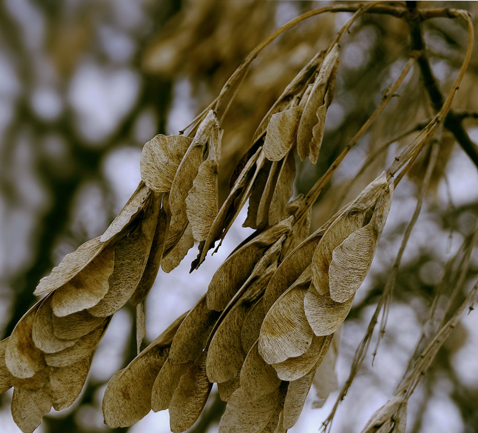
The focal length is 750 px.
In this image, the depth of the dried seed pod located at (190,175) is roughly 19.7 centimetres.
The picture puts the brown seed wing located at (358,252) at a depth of 17.7 centimetres.
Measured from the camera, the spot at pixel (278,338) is 17.6 centimetres away.
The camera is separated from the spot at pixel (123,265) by 19.5 centimetres.
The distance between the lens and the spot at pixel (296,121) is 20.8 centimetres.
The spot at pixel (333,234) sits 18.4 centimetres from the camera.
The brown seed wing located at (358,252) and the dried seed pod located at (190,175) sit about 4.9 centimetres from each other.
